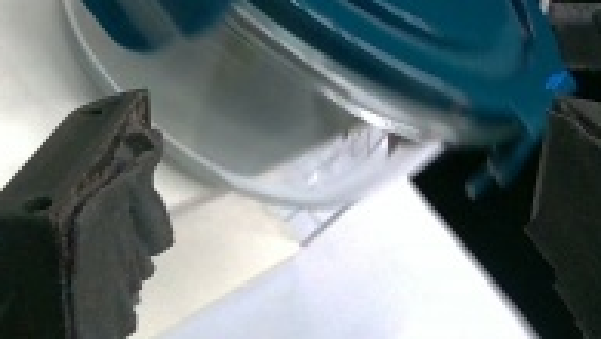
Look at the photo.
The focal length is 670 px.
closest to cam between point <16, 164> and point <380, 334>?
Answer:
point <16, 164>
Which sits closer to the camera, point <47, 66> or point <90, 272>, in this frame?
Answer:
point <90, 272>
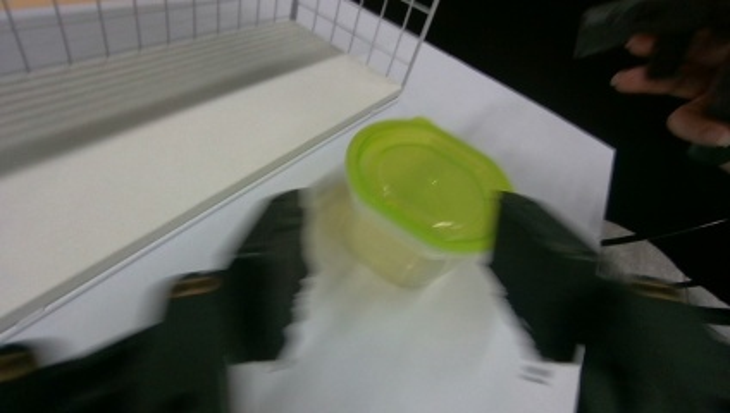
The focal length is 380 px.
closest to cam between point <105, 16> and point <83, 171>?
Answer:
point <83, 171>
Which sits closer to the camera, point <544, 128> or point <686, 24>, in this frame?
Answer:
point <686, 24>
